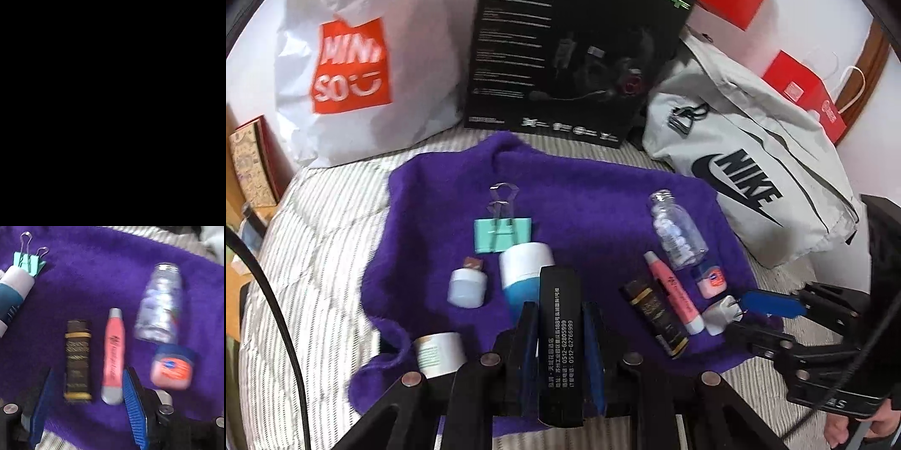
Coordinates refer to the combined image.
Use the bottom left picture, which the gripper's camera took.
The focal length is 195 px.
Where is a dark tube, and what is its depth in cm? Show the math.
Pixel: (78, 360)
Opposite edges: (65, 361), (90, 361)
Size in pixels = 90 − 65 = 25 px
Real size ≈ 2.2 cm
Distance = focal length × real size ÷ size in pixels = 195 × 2.2 ÷ 25 = 17.2 cm
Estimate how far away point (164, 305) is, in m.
0.159
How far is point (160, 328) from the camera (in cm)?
15.9
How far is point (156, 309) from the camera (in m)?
0.161
